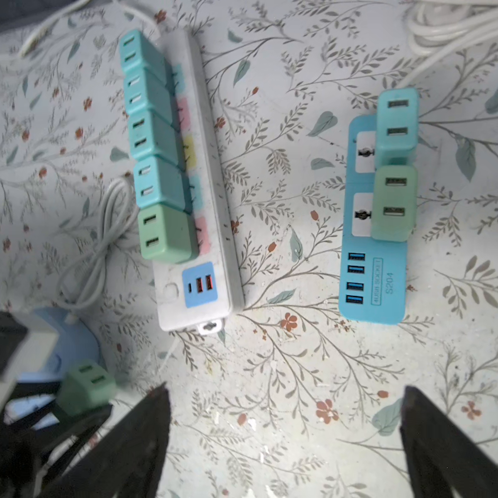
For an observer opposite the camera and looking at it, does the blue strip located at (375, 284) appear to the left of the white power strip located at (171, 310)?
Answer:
Yes
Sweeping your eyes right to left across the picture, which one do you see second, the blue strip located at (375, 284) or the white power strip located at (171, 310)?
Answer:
The white power strip
